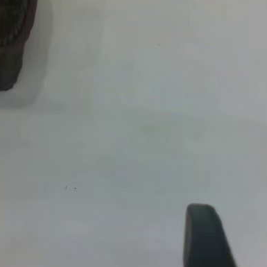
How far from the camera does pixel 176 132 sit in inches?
19.78

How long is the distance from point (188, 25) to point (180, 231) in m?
0.295

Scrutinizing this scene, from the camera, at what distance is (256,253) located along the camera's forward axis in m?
0.442

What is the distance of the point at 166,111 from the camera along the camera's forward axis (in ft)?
1.691

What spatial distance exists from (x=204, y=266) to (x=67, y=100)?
430mm

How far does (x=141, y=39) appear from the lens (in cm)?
56.9

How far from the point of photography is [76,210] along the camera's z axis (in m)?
0.440

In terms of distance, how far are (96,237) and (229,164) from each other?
6.82 inches

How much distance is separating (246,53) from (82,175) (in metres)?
0.284

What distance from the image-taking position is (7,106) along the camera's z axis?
49.2cm

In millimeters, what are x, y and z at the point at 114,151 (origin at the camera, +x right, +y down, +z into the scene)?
(-21, 21, 480)

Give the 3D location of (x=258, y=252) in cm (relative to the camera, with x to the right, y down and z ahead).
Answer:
(12.7, 12.1, 44.3)

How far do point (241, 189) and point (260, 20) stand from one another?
0.880ft

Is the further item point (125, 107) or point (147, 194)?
point (125, 107)

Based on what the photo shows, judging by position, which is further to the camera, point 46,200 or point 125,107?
point 125,107

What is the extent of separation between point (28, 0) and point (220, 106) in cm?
25.8

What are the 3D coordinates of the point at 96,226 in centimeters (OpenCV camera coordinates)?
(-3.9, 9.6, 43.4)

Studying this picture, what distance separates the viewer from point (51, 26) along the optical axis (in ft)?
1.845

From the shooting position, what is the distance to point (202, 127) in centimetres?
51.1

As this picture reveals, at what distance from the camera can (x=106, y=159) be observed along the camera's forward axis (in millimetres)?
474

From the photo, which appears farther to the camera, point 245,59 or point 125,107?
point 245,59

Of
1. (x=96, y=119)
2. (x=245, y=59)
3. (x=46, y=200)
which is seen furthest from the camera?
(x=245, y=59)

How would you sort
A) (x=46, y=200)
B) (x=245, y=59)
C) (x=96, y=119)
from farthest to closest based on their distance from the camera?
(x=245, y=59), (x=96, y=119), (x=46, y=200)
